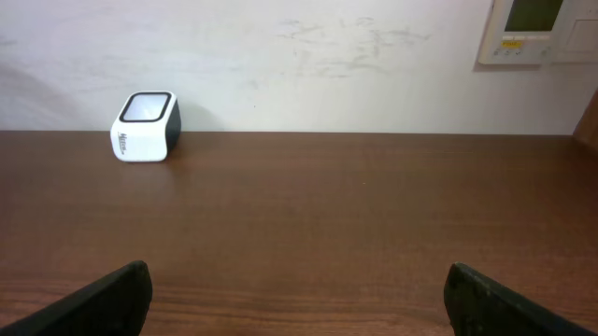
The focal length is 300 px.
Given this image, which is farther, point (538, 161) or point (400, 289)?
point (538, 161)

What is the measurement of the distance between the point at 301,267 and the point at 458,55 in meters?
0.483

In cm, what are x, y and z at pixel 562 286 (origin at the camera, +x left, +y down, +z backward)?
(-26.1, 11.7, -29.5)

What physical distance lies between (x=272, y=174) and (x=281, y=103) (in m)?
0.188

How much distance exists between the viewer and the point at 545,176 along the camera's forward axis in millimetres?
476

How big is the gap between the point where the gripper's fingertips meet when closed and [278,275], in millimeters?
224

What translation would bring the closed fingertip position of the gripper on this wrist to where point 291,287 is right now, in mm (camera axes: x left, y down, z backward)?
(5, 82, -198)

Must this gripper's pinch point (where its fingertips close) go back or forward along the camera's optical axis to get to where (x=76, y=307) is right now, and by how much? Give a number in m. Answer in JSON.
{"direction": "back", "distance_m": 0.030}

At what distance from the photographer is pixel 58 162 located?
0.514m

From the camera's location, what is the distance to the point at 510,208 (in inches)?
15.91

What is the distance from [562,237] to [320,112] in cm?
41.9

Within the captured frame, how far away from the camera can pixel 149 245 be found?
0.342 m

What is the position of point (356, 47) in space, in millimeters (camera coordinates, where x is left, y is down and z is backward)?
(-109, -217, -547)

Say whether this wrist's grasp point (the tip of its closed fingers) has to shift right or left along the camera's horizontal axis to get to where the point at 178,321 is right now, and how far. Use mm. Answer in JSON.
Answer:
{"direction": "left", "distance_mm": 102}

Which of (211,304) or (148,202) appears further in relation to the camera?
(148,202)

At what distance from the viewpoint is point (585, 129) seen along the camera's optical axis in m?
0.596

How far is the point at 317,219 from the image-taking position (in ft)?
1.254

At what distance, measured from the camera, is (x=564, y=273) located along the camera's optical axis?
0.309m

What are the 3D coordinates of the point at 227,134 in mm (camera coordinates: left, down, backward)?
(139, -66, -615)

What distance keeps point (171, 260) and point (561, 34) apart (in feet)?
2.293

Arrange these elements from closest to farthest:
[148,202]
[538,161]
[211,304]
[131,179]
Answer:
1. [211,304]
2. [148,202]
3. [131,179]
4. [538,161]

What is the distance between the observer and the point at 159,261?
32.1 cm

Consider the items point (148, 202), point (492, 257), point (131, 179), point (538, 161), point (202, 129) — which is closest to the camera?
point (492, 257)

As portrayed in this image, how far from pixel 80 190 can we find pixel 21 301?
191mm

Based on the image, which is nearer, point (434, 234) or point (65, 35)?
point (434, 234)

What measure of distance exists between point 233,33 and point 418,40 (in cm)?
33.1

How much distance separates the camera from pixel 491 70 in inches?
22.00
